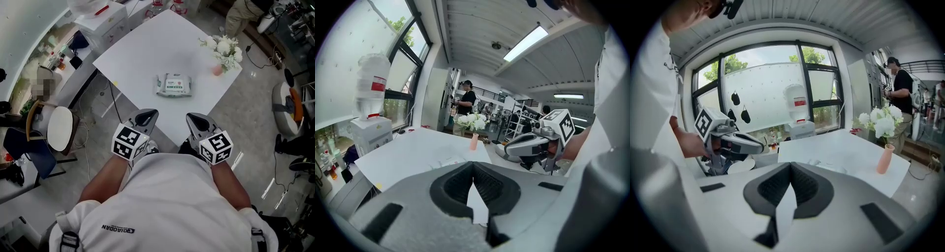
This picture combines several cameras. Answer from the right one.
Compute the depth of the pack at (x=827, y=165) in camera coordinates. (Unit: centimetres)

31.0

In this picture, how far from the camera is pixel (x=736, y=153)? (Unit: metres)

0.182

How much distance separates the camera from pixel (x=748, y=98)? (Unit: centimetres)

126.7

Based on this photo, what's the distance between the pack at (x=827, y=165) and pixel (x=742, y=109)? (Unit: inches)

60.9

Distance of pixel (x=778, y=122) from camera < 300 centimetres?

Yes

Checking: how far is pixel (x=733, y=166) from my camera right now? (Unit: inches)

32.7

